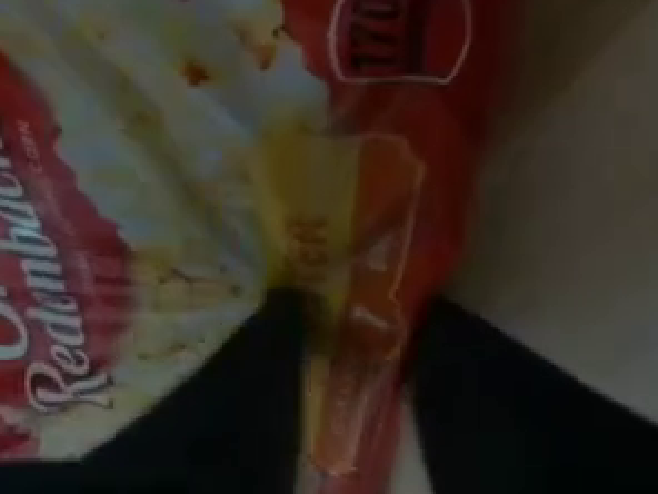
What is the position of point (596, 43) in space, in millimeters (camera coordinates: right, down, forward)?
(31, -24, 84)

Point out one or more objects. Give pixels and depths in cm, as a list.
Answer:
- bag [136,125]: 9.6 cm

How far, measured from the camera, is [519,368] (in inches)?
3.10

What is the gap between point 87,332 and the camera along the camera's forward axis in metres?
0.117

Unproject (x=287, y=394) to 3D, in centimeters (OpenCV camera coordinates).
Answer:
(-0.5, 1.7, 8.6)

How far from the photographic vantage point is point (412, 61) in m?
0.084

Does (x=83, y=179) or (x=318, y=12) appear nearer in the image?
(x=318, y=12)

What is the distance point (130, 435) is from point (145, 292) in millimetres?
50

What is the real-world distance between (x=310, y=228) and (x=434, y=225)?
0.054 feet

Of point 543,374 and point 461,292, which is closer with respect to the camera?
point 543,374

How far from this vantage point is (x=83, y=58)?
0.092m

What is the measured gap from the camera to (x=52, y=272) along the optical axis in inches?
4.38

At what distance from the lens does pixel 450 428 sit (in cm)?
8.7

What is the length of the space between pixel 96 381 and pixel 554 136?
0.275ft

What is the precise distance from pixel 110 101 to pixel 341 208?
34mm

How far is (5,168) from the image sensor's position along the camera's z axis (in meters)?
0.103

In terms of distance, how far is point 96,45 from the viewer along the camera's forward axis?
91 millimetres

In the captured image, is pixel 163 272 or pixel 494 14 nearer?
pixel 494 14
